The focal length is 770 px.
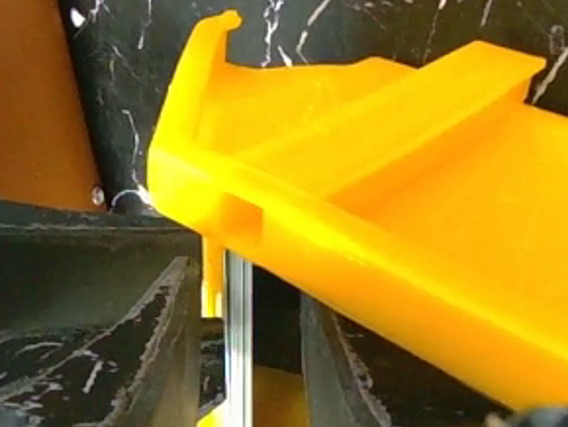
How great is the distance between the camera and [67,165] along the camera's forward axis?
24.1 centimetres

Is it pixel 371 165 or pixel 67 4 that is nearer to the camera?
pixel 371 165

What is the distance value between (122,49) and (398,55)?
0.093 meters

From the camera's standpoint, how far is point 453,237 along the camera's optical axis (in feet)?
0.333

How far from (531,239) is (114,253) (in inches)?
3.78

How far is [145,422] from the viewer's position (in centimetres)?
7.9

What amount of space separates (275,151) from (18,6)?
0.148 m

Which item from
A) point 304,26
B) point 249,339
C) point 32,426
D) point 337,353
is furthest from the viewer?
point 304,26

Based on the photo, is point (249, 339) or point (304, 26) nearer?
point (249, 339)

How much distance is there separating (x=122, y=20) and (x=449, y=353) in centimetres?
15.9

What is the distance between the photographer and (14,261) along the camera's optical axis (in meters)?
0.158

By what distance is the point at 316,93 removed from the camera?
12.4 centimetres

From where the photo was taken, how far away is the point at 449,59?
0.139 meters

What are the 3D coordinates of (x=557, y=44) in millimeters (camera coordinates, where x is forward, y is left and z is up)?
(140, -50, 31)

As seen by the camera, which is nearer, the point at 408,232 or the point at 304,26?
the point at 408,232

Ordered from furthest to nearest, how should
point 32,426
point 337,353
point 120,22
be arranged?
point 120,22 → point 337,353 → point 32,426

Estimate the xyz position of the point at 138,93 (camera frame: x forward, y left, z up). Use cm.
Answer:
(22.3, 4.3, 3.5)

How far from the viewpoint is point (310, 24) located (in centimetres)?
17.4

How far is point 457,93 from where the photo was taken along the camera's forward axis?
0.129 meters

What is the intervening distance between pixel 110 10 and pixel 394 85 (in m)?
0.117

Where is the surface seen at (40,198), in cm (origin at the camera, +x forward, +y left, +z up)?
(23.8, 7.7, 0.5)

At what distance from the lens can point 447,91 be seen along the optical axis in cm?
12.9
